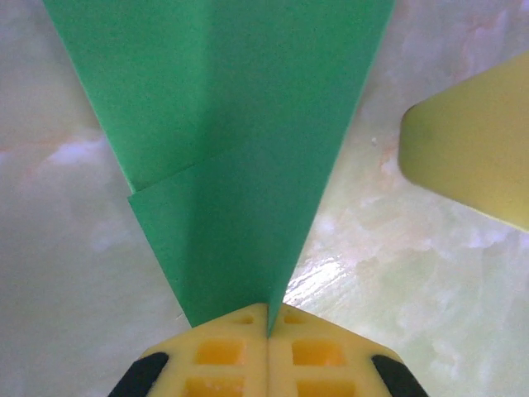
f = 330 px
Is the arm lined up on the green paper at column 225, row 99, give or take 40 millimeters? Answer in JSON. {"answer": false}
